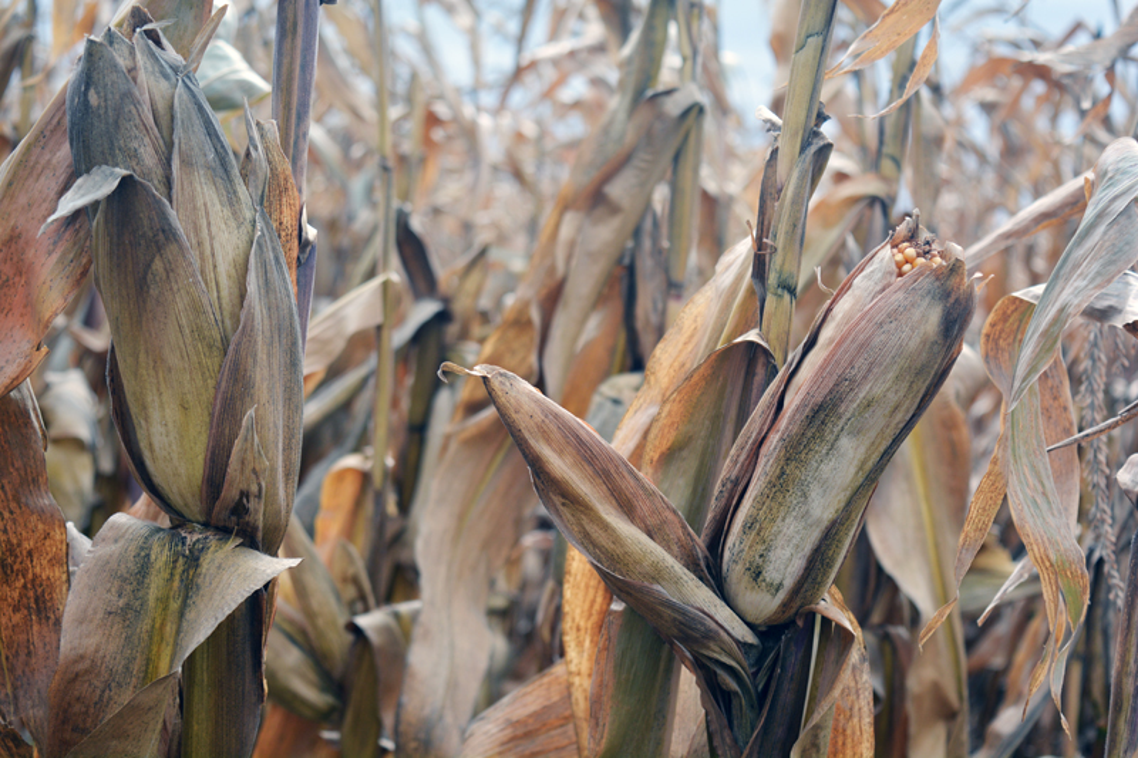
[INFO] viewer distance to the torn husk seen at (835, 427) (centimetres): 44
[INFO] physical length of the torn husk seen at (835, 427) (centimetres): 19
[INFO] required jaw opening for the torn husk seen at (835, 427) (centimetres): 6
